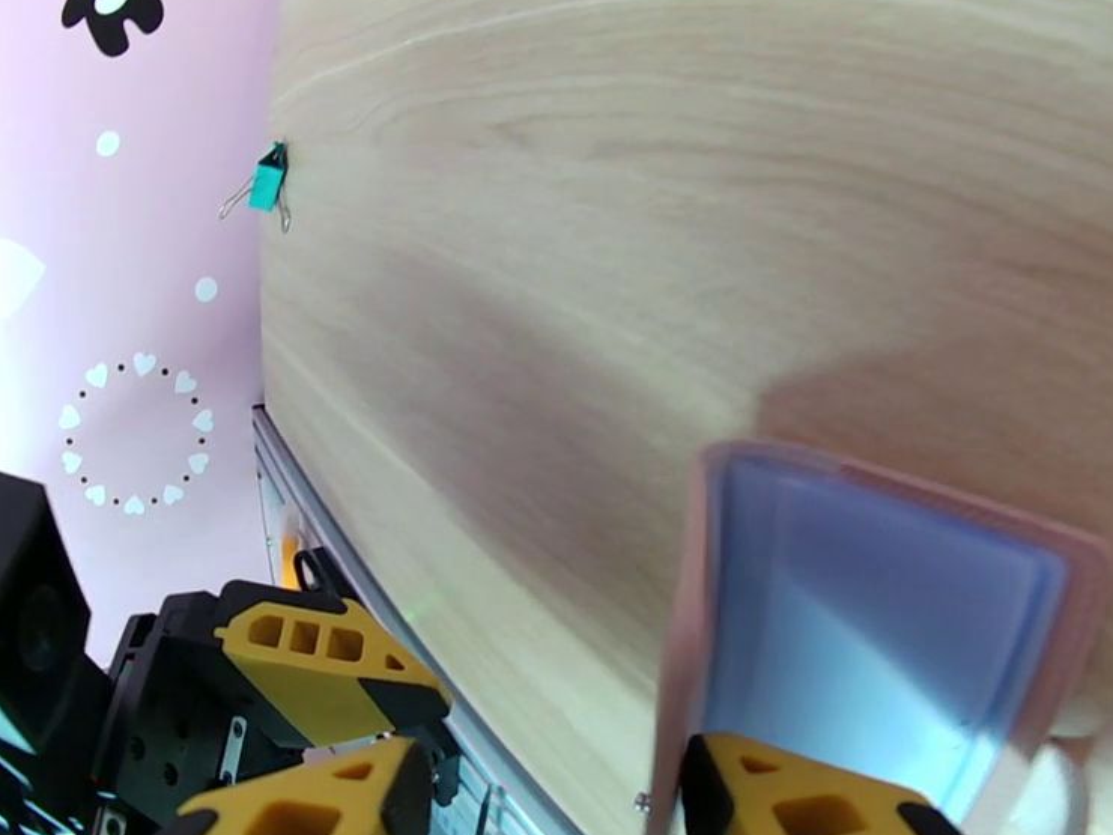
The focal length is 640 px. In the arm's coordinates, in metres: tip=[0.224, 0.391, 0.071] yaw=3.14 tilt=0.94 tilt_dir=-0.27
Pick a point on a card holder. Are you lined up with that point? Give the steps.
Card holder: at (873, 640)
Where the gripper would land, going straight down: (781, 634)
Error right in the image ~ 0.022 m
Error up in the image ~ 0.008 m
Image right, in the arm's axes = (cos(yaw), sin(yaw)) = (cos(3.14), sin(3.14)) = (-1.000, 0.002)
Image up, in the arm's axes = (-sin(yaw), cos(yaw)) = (-0.002, -1.000)
Move = error right * image right + error up * image up = 0.022 * (-1.000, 0.002) + 0.008 * (-0.002, -1.000) = (-0.022, -0.008) m
Goal = tip + move = (0.224, 0.391) + (-0.022, -0.008) = (0.202, 0.383) m
Distance to move = sqrt((-0.022)**2 + (-0.008)**2) = 0.023 m
Lined up (within 0.02 m)? 0.023 >= 0.02, so no
